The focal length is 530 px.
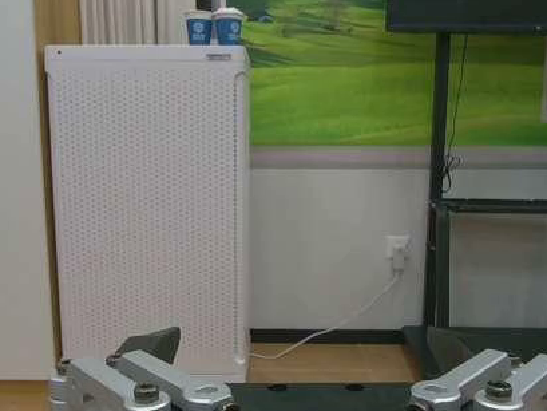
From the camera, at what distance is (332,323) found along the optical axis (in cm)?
209.0

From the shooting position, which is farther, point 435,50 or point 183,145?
point 435,50

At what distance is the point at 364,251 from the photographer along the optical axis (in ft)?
6.71

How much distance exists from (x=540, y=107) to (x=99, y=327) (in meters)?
1.73

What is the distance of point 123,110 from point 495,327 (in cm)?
161.1

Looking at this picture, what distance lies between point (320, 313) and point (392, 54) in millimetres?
1026

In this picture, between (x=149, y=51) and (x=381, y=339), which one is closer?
(x=149, y=51)

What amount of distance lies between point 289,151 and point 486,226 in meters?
0.81

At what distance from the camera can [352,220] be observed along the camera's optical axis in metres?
2.03

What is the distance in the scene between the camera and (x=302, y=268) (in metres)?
2.06

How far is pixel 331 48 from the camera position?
194.0 centimetres

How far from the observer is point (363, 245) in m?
2.04

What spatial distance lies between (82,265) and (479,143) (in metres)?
1.46

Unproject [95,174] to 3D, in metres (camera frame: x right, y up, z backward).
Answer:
(-0.512, 0.087, -1.522)

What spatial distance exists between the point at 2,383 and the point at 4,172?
713 mm

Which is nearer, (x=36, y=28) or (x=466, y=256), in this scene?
(x=36, y=28)

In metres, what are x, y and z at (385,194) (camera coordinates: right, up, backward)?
(0.428, 0.039, -2.012)

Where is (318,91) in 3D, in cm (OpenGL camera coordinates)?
(16.8, 41.9, -196.2)

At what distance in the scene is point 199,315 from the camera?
5.161ft

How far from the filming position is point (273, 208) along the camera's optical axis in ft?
6.65

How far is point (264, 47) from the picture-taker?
194.4cm
